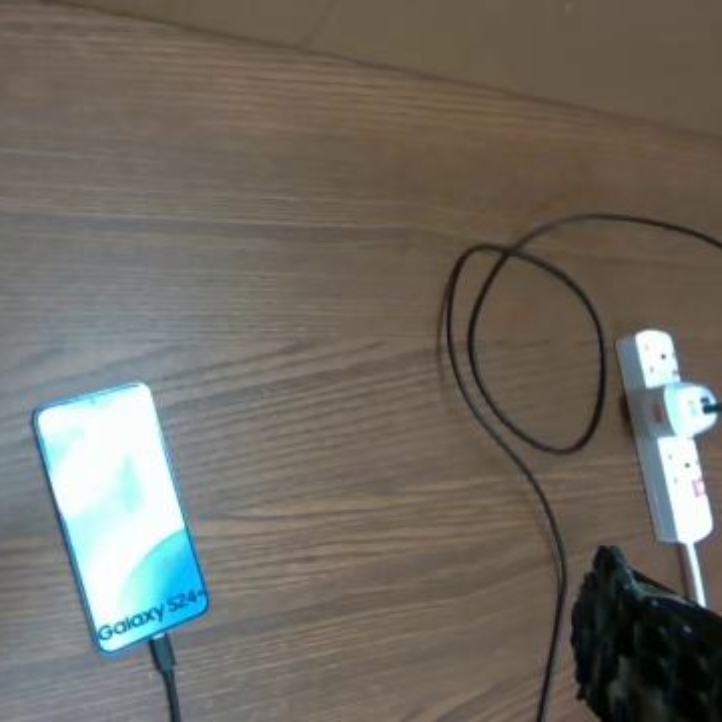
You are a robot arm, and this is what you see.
To grasp the phone at pixel 105,452, the gripper must open about 73 millimeters.
The physical length of the phone at pixel 105,452 comes to roughly 156 millimeters.
